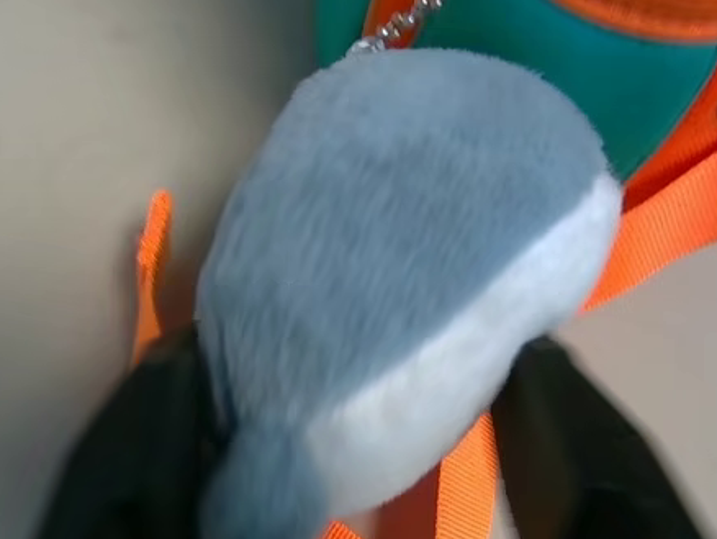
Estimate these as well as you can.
### Distance of the surface at (x=175, y=394) from the lens?
Options: 5.9 cm | 13.7 cm | 9.0 cm
9.0 cm

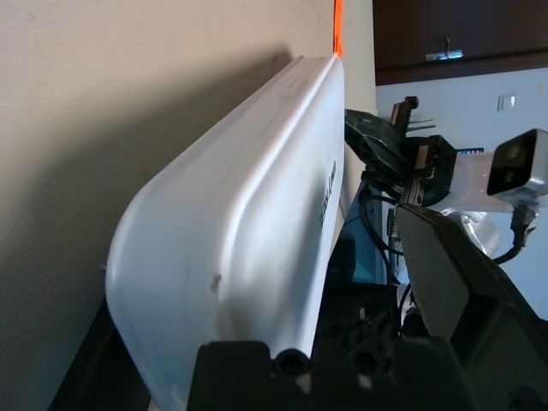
### Distance of the surface at (x=176, y=95) from the lens?
Options: 10.7 cm | 7.6 cm | 15.2 cm | 5.4 cm
10.7 cm

